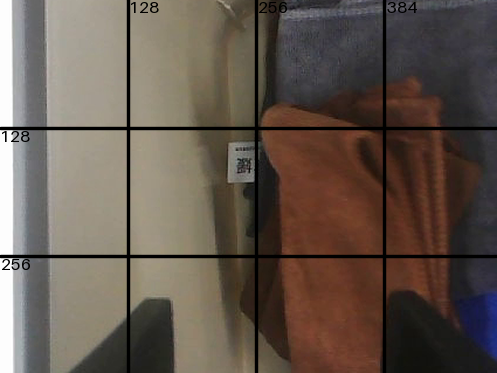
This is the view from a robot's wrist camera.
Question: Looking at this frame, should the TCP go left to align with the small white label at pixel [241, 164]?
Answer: Yep.

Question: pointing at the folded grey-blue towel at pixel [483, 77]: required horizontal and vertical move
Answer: Right 11.7 cm, up 1.5 cm.

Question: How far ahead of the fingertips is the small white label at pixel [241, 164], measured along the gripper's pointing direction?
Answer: 24.5 cm.

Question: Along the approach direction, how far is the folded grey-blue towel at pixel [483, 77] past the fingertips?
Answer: 21.1 cm.

